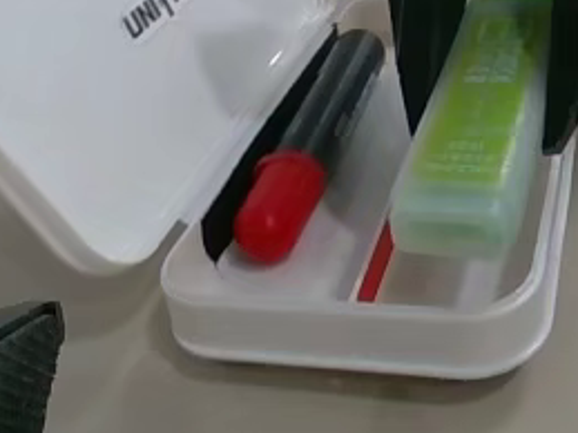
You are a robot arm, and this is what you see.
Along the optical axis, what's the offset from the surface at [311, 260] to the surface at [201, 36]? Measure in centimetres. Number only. 4
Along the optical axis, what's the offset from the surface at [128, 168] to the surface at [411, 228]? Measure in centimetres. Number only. -3
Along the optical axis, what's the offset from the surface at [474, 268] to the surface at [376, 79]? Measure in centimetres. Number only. 9
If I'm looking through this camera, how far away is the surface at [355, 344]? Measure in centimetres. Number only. 18
